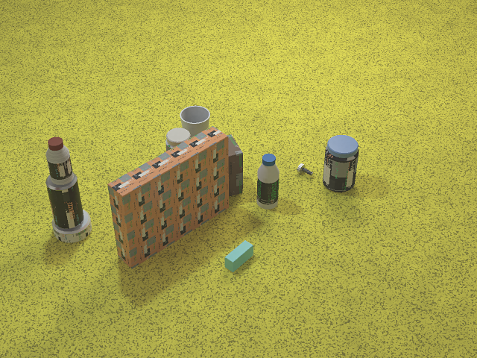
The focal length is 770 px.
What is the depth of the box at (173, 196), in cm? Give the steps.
Actual span ≈ 29.0 cm
Edges: (114, 229), (228, 166)
Span in pixels = √((228 - 114)² + (229 - 166)²) = 130 px
Depth = focal length · actual span / span in pixels = 770 · 29.0 / 130 = 171.8 cm
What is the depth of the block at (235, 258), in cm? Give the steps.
Actual span ≈ 7.6 cm
Edges: (225, 267), (252, 244)
Span in pixels = √((252 - 225)² + (267 - 244)²) = 35 px
Depth = focal length · actual span / span in pixels = 770 · 7.6 / 35 = 167.2 cm
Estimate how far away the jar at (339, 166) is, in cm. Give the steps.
Actual span ≈ 13.7 cm
Edges: (336, 192), (344, 135)
Span in pixels = √((344 - 336)² + (192 - 135)²) = 58 px
Depth = focal length · actual span / span in pixels = 770 · 13.7 / 58 = 181.9 cm
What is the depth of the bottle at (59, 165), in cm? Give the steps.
Actual span ≈ 10.5 cm
Edges: (54, 137), (63, 184)
Span in pixels = √((63 - 54)² + (184 - 137)²) = 48 px
Depth = focal length · actual span / span in pixels = 770 · 10.5 / 48 = 168.4 cm
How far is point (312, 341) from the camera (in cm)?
152.2
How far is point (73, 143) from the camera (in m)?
1.990
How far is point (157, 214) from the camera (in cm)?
163.2
